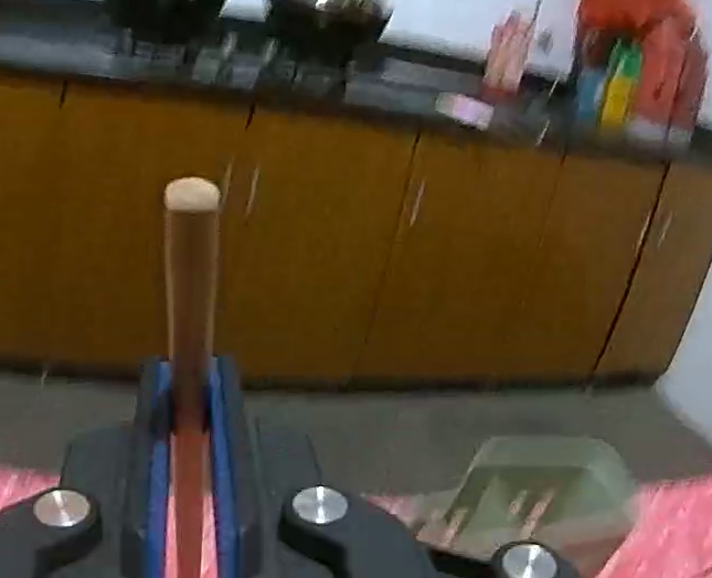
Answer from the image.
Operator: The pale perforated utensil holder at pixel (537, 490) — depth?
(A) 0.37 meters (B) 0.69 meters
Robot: A
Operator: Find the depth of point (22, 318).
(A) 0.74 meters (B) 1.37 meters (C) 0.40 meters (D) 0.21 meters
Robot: B
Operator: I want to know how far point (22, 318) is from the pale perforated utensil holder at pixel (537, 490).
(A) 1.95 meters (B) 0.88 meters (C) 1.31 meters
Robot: C
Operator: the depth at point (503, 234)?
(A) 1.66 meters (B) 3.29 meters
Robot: A
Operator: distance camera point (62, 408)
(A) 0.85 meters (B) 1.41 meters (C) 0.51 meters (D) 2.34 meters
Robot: B
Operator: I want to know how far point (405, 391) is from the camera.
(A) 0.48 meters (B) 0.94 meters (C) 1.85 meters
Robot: C
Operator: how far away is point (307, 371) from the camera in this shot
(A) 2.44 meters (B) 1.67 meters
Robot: B
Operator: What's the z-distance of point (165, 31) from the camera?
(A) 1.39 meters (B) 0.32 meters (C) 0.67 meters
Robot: A
